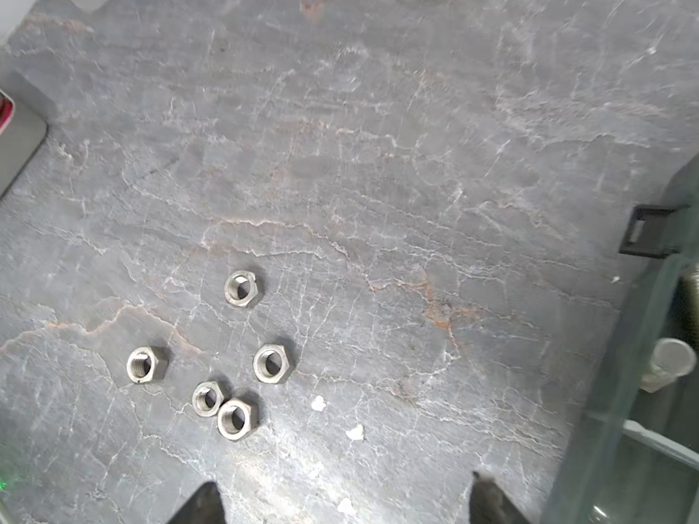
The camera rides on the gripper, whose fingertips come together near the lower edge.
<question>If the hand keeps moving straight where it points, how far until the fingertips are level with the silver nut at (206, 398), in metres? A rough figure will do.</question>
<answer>0.14 m forward.</answer>
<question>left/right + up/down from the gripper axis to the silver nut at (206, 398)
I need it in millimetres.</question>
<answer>It's 94 mm to the left and 91 mm down in the gripper's frame.</answer>
